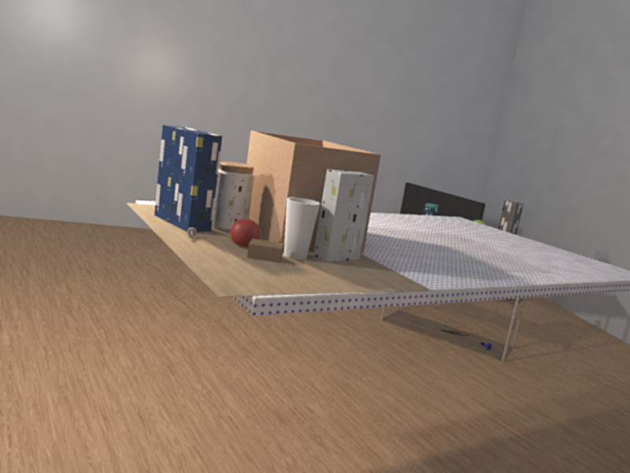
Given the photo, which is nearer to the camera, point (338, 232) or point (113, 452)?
point (338, 232)

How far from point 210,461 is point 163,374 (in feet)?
1.884

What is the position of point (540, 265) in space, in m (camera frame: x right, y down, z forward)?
(0.574, 0.073, 1.409)

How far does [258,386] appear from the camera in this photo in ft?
7.188

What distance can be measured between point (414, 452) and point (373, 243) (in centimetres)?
93.9

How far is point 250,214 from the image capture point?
4.381ft

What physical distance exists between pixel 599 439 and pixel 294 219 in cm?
182.6

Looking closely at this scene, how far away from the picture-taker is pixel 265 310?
2.788 feet

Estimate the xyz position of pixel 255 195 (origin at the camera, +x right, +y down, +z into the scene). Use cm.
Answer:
(-14.1, -9.8, 131.0)

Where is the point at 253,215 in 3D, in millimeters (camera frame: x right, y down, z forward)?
(-147, -50, 1318)

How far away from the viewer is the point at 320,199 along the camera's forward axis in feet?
3.795

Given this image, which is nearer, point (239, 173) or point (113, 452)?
point (239, 173)

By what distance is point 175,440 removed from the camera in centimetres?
176.8

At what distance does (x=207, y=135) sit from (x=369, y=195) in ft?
1.168

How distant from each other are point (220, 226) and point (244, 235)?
6.24 inches

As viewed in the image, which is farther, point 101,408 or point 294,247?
point 101,408

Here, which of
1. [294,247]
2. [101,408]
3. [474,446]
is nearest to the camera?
[294,247]

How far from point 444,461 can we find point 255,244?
4.116 feet

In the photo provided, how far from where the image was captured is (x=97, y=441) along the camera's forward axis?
1.703 metres

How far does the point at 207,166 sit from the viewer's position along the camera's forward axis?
3.811ft

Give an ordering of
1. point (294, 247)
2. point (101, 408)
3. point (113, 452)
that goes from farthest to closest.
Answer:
1. point (101, 408)
2. point (113, 452)
3. point (294, 247)

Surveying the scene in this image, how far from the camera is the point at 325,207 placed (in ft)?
3.634

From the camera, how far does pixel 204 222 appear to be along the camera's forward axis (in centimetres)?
119.2
